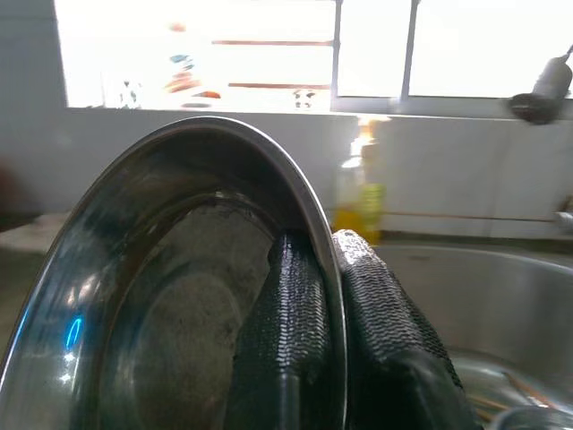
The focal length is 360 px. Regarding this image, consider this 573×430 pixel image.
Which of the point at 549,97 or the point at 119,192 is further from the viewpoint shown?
the point at 549,97

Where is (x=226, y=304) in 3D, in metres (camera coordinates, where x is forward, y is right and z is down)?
(0.142, -0.024, 0.037)

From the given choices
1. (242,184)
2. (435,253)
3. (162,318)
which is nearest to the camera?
(242,184)

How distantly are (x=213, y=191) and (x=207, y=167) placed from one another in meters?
0.012

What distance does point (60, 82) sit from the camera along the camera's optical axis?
1.924 feet

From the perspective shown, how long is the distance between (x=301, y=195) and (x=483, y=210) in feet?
1.868

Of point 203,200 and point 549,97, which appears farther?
point 549,97

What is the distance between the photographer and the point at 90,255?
0.169 metres

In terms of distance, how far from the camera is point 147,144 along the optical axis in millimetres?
144

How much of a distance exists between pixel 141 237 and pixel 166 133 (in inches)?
2.34

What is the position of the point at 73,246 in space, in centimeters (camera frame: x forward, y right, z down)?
(16.5, -9.9, 1.7)

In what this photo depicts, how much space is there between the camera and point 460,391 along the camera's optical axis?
56 millimetres

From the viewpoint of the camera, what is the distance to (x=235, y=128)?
114mm

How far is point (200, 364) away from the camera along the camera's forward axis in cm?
14.2

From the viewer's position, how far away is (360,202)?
513 mm

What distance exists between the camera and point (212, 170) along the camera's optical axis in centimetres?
14.2

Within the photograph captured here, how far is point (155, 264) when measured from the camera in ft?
0.562

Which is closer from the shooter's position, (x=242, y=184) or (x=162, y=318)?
(x=242, y=184)

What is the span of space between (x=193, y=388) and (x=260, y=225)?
7.0cm

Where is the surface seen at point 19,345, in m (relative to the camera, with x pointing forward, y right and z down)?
(0.151, -0.114, 0.057)

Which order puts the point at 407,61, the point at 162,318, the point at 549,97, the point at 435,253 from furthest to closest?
the point at 407,61
the point at 435,253
the point at 549,97
the point at 162,318

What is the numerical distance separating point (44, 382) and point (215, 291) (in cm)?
8.5

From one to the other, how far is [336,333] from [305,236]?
0.025 metres
